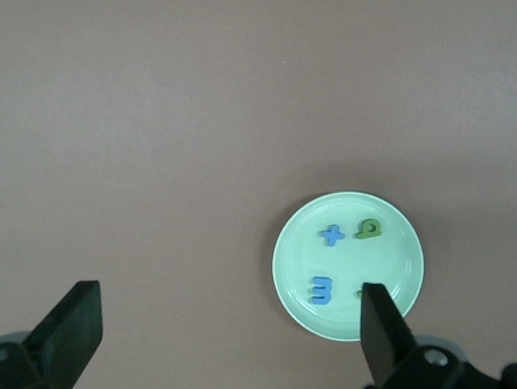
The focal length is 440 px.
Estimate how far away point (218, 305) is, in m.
0.61
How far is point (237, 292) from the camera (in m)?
0.61
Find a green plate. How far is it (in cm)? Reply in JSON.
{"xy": [344, 241], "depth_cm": 60.7}
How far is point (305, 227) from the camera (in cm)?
60.6
